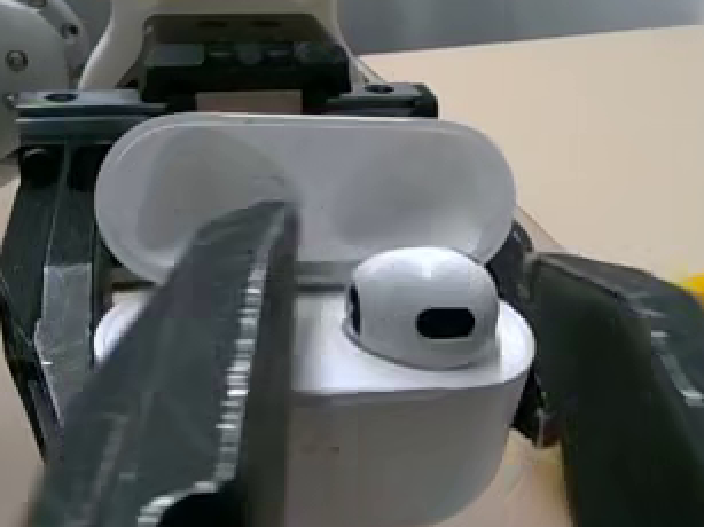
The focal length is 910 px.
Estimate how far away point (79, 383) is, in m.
0.112
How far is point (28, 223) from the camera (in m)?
0.132
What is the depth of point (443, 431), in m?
0.105
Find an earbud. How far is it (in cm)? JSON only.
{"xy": [420, 301], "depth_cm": 10.2}
